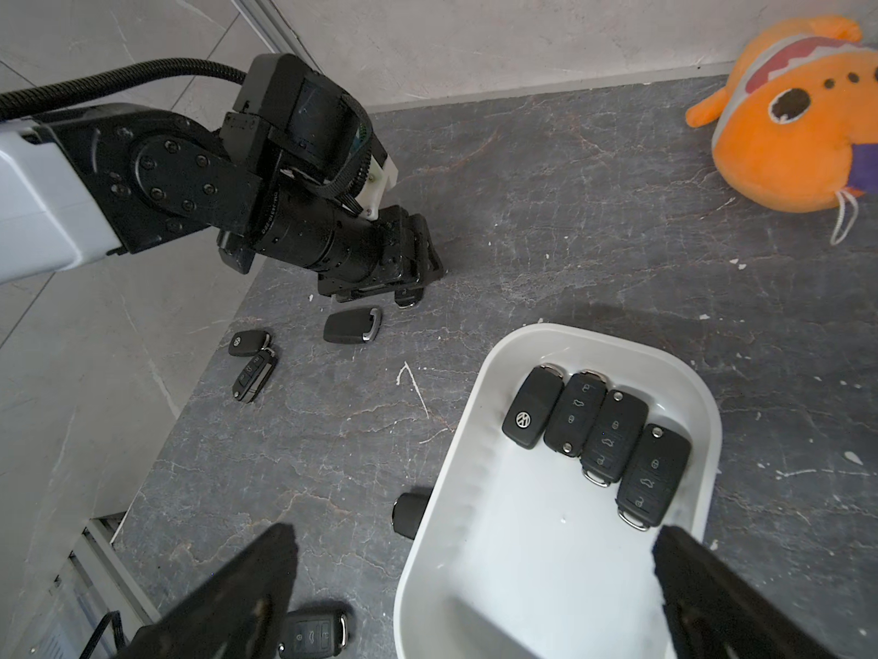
In the photo, does the black car key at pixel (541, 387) need to be moved right or left to come in line with the stationary gripper?
=> left
are your jaws right of the white rounded plastic storage box at pixel (527, 577)? Write 1 for yes and 0 for no.
=> 0
In the image, to move the black car key to the white rounded plastic storage box at pixel (527, 577), is the direction down or up?
=> down
gripper goes 4in forward, fingertips short of the black car key? Write 1 for yes and 0 for no.
=> 1
